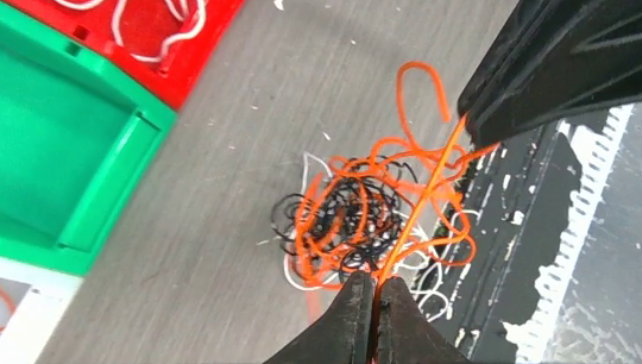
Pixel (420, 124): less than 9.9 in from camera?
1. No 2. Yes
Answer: 1. No
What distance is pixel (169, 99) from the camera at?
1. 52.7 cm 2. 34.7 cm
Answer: 2. 34.7 cm
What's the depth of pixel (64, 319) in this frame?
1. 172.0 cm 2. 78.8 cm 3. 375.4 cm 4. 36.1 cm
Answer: 4. 36.1 cm
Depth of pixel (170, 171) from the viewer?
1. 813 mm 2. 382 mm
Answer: 2. 382 mm
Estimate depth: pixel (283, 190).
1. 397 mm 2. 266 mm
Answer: 1. 397 mm
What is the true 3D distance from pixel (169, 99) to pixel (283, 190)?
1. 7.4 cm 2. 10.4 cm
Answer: 2. 10.4 cm
